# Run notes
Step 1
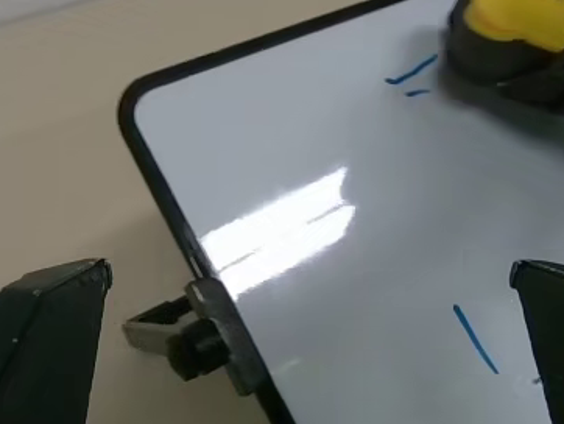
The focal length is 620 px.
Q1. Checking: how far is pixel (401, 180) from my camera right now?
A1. Pixel (401, 180) sits 20.1 centimetres from the camera.

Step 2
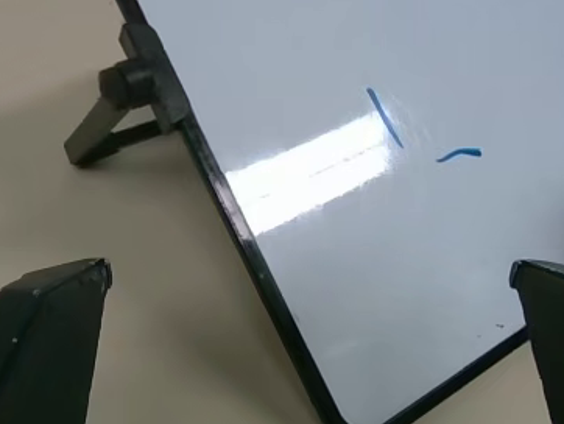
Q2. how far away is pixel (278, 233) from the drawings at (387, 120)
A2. In the real scene, the drawings at (387, 120) and pixel (278, 233) are separated by 5.7 centimetres, point to point.

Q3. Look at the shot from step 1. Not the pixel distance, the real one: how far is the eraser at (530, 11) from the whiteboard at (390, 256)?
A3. A string stretched from the eraser at (530, 11) to the whiteboard at (390, 256) would measure 8.3 centimetres.

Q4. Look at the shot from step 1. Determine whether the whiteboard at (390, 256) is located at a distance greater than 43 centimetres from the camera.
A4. nope

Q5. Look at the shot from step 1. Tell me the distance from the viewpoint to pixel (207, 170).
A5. The scene depth at pixel (207, 170) is 18.1 centimetres.

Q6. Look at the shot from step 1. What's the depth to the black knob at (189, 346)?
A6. The camera sees the black knob at (189, 346) at a depth of 16.4 centimetres.

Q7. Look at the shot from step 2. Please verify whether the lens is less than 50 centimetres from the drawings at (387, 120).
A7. yep

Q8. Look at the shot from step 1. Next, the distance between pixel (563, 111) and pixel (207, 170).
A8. Straight-line distance, pixel (563, 111) to pixel (207, 170): 10.8 centimetres.

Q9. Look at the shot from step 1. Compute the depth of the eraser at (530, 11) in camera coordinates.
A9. The scene depth at the eraser at (530, 11) is 18.2 centimetres.

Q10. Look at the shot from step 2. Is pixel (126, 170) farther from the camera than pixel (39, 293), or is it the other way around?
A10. Seen from the camera, of pixel (126, 170) and pixel (39, 293) the further one is pixel (126, 170).

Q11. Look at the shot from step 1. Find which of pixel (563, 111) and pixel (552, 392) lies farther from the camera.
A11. Seen from the camera, of pixel (563, 111) and pixel (552, 392) the further one is pixel (563, 111).

